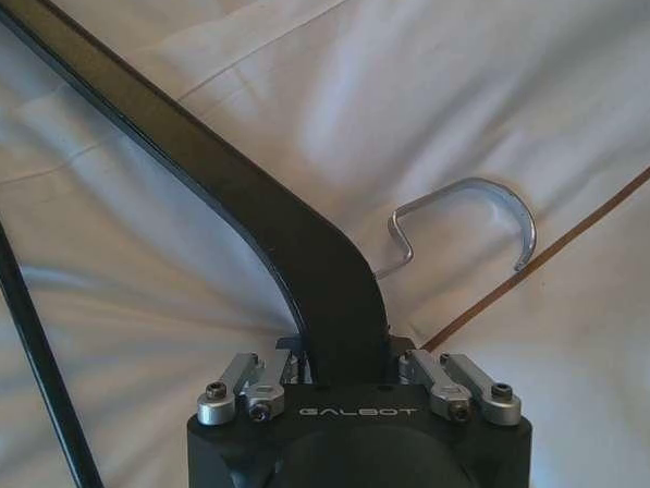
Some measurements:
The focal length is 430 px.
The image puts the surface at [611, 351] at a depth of 222 millimeters.
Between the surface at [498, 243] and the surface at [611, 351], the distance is 84 millimeters.
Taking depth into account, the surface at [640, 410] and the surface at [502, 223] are 121 millimeters apart.
